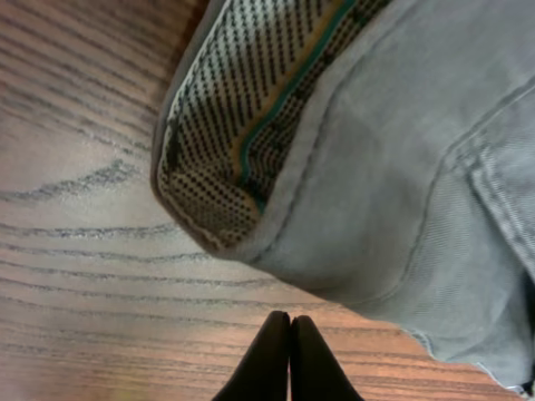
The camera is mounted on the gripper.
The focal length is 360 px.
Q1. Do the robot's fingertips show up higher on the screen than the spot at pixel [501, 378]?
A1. yes

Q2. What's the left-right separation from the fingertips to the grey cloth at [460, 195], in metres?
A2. right: 0.047

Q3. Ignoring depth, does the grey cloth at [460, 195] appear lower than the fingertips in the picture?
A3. no

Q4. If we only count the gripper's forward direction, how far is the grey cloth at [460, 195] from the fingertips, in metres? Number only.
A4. 0.020

